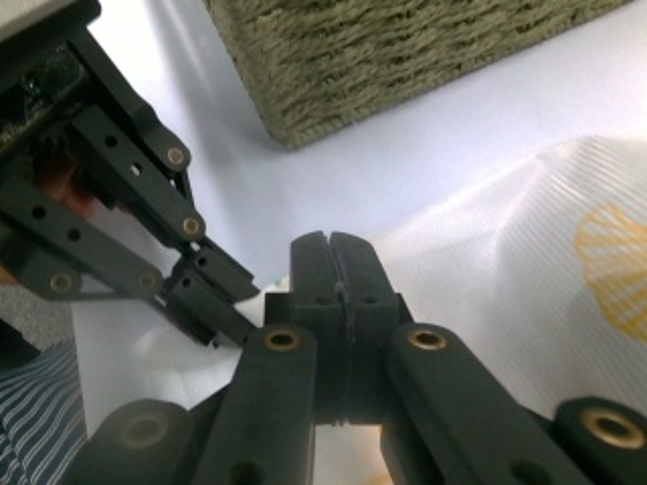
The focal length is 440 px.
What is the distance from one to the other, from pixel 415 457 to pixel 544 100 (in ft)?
0.583

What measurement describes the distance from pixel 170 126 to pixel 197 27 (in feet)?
0.243

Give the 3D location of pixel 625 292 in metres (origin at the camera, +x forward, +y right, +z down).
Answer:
(0.149, 0.097, 0.016)

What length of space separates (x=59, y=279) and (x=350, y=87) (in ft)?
0.428

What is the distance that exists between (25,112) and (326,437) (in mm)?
126

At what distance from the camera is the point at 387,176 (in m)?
0.187

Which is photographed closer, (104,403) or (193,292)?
(193,292)

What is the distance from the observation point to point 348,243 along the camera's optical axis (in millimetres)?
100

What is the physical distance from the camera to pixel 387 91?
191 millimetres

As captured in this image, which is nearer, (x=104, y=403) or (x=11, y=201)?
(x=11, y=201)

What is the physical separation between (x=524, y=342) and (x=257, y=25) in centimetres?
13.6

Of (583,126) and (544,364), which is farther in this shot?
(583,126)

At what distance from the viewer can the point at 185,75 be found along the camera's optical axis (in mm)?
233

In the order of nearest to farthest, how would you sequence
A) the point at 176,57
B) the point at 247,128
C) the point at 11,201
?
the point at 11,201, the point at 247,128, the point at 176,57

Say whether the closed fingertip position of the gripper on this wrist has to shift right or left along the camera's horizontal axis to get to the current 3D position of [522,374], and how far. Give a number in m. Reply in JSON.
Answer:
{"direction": "right", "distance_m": 0.063}

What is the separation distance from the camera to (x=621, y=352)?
0.141m

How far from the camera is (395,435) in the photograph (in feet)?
0.234

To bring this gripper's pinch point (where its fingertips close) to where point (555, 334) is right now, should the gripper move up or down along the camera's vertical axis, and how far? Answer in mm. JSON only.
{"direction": "down", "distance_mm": 23}

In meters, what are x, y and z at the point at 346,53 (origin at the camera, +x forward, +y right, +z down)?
(0.167, 0.008, -0.072)

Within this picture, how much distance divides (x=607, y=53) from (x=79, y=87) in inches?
8.29

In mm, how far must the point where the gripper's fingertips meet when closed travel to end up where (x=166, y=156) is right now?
62

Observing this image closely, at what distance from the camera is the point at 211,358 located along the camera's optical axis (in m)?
0.160

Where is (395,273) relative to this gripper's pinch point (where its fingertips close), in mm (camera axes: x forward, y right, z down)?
(53, 26, 5)

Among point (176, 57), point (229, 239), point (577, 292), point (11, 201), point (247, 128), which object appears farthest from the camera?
point (176, 57)

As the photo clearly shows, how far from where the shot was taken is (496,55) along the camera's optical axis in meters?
0.201

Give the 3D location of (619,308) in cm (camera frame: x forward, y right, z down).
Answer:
(14.7, 9.4, 2.1)

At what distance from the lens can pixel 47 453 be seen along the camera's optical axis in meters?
0.239
